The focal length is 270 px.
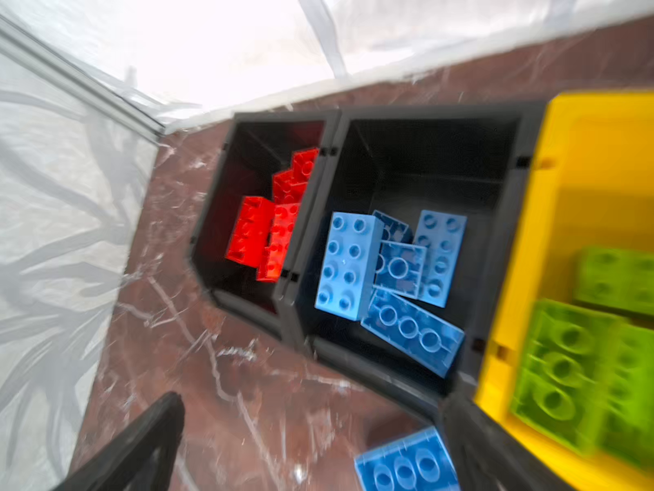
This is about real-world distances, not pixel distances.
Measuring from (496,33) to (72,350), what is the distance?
0.702m

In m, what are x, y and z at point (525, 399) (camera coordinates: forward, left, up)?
(0.159, -0.109, -0.079)

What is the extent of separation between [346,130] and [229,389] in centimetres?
26.6

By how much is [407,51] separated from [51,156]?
1.715 feet

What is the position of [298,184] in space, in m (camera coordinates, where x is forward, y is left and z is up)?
(0.255, 0.027, 0.052)

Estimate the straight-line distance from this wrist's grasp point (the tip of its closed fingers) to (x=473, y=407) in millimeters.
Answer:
50

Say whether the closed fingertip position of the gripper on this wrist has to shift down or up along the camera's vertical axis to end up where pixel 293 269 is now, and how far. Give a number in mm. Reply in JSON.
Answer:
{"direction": "up", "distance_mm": 35}

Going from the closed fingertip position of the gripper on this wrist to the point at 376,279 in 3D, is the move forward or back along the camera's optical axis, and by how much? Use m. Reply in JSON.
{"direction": "forward", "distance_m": 0.110}

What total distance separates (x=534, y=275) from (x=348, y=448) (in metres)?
0.186

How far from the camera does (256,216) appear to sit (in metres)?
0.278

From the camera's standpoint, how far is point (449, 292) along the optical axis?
0.723 ft

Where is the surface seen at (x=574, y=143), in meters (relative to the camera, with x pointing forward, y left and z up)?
(0.153, -0.129, 0.050)

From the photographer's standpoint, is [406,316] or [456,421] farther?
[406,316]

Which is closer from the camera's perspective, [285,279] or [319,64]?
[285,279]

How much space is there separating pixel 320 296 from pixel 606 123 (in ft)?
0.564

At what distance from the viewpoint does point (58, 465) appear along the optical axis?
424mm

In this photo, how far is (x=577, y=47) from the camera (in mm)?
226

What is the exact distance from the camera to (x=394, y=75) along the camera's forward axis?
30.0 centimetres

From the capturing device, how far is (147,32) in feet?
1.074

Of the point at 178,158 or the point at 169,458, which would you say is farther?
the point at 178,158

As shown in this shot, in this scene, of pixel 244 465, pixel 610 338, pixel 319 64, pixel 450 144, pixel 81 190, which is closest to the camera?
pixel 610 338

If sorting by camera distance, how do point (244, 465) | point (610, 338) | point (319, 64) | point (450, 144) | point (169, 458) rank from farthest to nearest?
point (319, 64) > point (244, 465) > point (450, 144) > point (610, 338) > point (169, 458)

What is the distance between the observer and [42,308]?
398 millimetres

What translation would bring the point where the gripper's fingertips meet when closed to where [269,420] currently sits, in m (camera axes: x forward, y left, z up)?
(0.167, 0.051, -0.106)

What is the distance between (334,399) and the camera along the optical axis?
9.48 inches

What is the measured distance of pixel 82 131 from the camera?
42.8 centimetres

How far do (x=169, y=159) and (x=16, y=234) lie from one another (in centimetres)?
23.3
